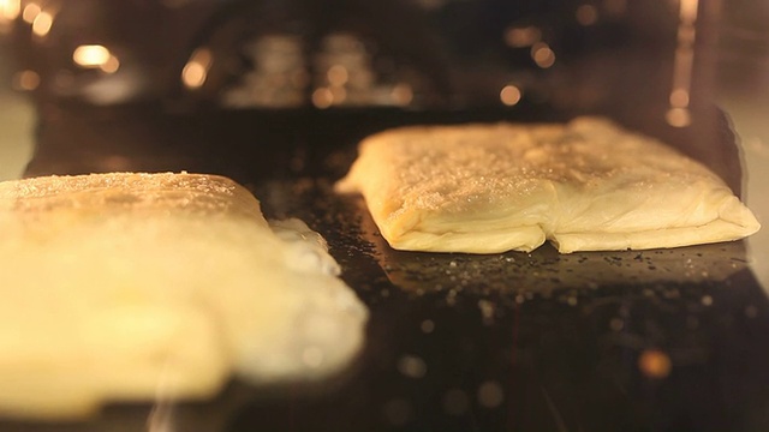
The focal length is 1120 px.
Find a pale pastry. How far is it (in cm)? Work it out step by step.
Pixel: (541, 190)
Endpoints: (343, 179), (750, 211)
Apparent size = sqrt((750 - 343)^2 + (211 - 179)^2) = 408 px
Physical size ≈ 12.5 cm
Distance = focal length * physical size / apparent size = 1120 * 12.5 / 408 = 34.3 cm
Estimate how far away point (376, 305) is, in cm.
30.2
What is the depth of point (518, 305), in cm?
30.3
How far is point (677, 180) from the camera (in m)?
0.348
